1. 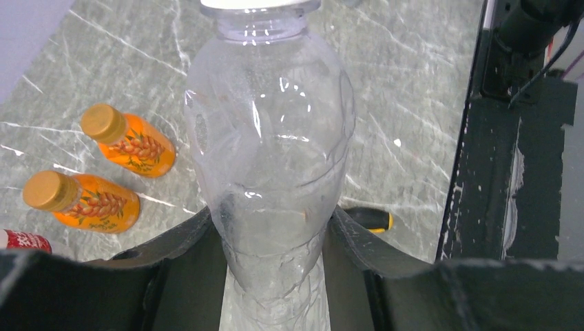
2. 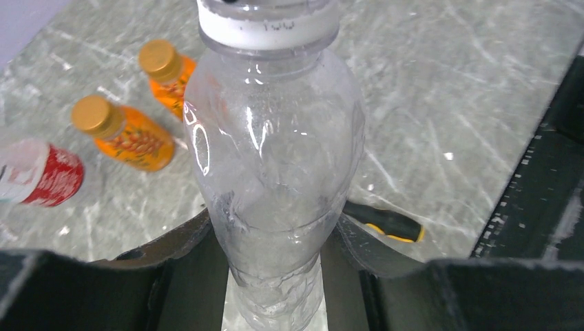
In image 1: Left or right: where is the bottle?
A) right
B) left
B
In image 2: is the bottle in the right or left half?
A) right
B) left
B
